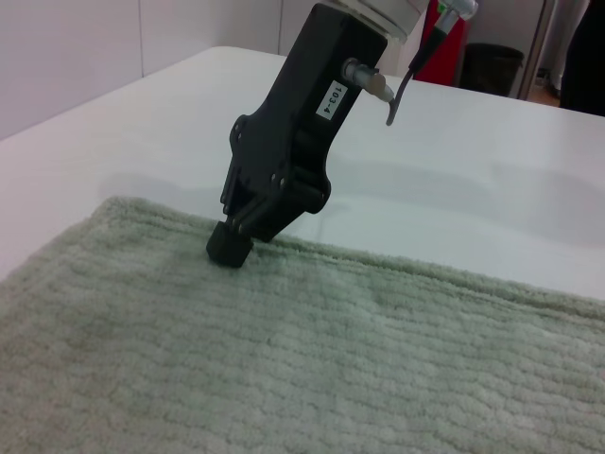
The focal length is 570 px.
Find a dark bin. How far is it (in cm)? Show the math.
Position in the image: (491, 67)
Endpoints: (462, 63), (517, 73)
Span in pixels = √((517 − 462)² + (73 − 63)²) = 56 px
True span ≈ 23.9 cm
Distance from the camera = focal length × true span ÷ span in pixels = 570 × 23.9 ÷ 56 = 243.3 cm
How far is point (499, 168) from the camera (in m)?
0.47
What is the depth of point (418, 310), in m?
0.30
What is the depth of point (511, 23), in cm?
266.4
